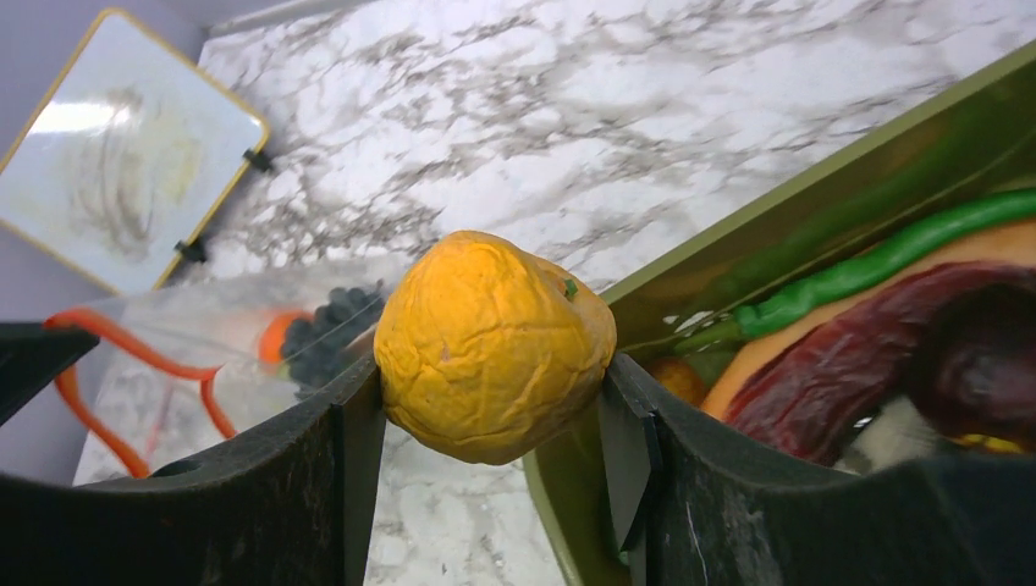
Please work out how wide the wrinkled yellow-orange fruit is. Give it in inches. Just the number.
2.1

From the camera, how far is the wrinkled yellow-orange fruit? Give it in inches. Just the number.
4.3

